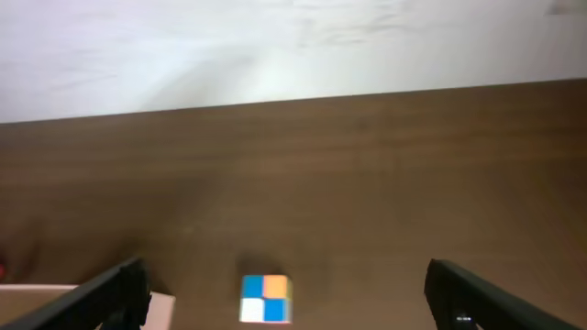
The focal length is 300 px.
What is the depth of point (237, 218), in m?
0.44
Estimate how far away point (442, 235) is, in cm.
39.2
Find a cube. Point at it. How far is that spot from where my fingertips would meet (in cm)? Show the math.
Where the fingertips would meet: at (290, 273), depth: about 9.5 cm
Cube: at (266, 294), depth: about 33.6 cm
Ahead = object depth - fingertip depth = 33.6 - 9.5 = 24.1 cm
Right of the fingertips: about -2.7 cm
Down from the fingertips: about 11.4 cm
Distance = sqrt(ahead^2 + right^2 + down^2) = sqrt(24.1^2 + (-2.7)^2 + 11.4^2) = 26.8 cm
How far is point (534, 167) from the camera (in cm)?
42.1
